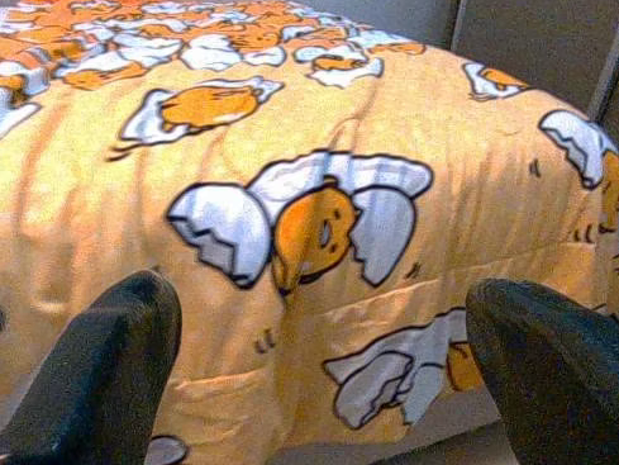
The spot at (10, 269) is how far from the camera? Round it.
Depth: 44 cm.
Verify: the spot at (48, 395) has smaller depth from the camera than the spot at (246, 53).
yep
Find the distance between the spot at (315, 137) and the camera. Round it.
I'd say 58 cm.
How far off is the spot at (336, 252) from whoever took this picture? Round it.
Roughly 55 cm from the viewpoint.
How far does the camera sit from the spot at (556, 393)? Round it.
Roughly 8 cm.
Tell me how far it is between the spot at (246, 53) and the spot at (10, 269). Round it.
It's about 57 cm.
